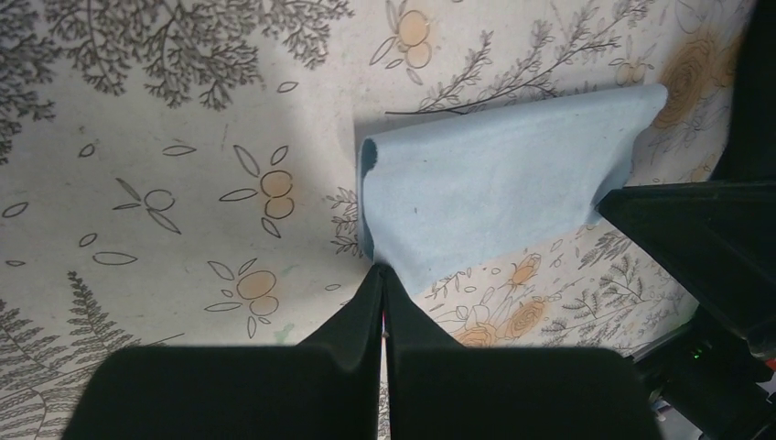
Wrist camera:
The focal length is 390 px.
- Tell me the gap between the fingertips and the small light-blue cloth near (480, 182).
- Looks like 2.0in.
